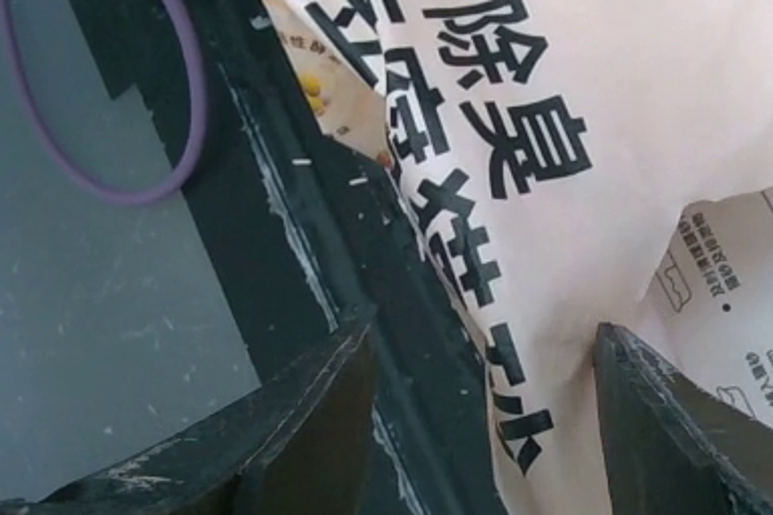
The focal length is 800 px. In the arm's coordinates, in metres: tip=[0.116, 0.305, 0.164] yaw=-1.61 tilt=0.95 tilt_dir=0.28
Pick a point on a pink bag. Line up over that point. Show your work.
Pink bag: at (733, 55)
Going straight down, the gripper lands at: (479, 342)
Offset right in the image ≈ 0.044 m
Offset up in the image ≈ 0.054 m
Image right, in the arm's axes = (cos(yaw), sin(yaw)) = (cos(-1.61), sin(-1.61)) = (-0.039, -0.999)
Image up, in the arm's axes = (-sin(yaw), cos(yaw)) = (0.999, -0.039)
Move = offset right × image right + offset up × image up = 0.044 × (-0.039, -0.999) + 0.054 × (0.999, -0.039) = (0.052, -0.046) m
Goal = tip + move = (0.116, 0.305) + (0.052, -0.046) = (0.168, 0.259) m
Distance to move = √(0.052² + (-0.046)²) = 0.069 m
Lined up before the move (within 0.02 m)? 0.069 ≥ 0.02, so no
